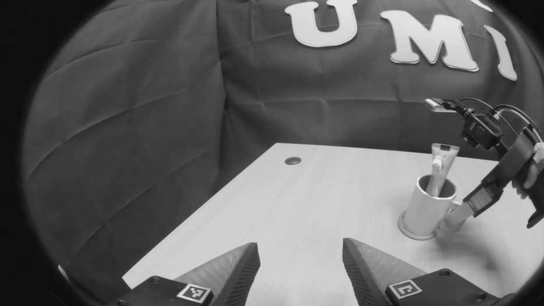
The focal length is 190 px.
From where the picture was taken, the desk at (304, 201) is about 17 in away.
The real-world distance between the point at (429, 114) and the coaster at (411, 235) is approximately 22 in.
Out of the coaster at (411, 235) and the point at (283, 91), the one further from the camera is the point at (283, 91).
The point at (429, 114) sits 21 in from the camera.
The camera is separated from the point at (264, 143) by 39 in.
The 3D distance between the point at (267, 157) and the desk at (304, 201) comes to 13 in.
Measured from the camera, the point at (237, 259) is 4 in away.
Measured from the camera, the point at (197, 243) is 14 in away.
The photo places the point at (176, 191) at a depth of 34 in.
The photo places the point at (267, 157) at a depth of 28 in.
